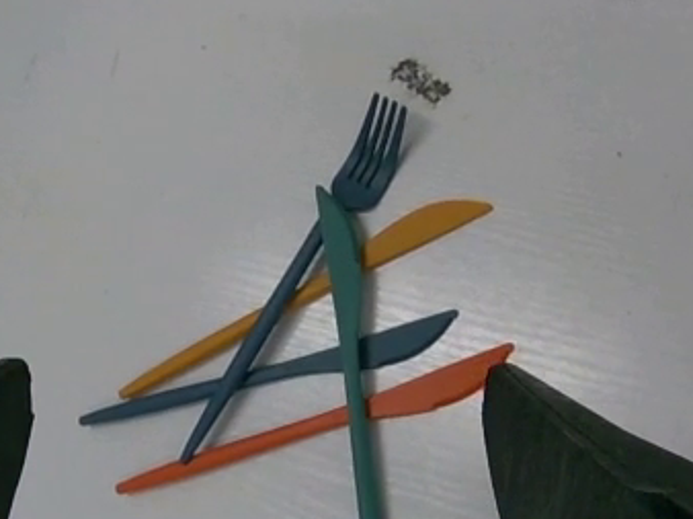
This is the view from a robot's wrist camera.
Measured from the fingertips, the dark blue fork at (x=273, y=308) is 19 cm away.
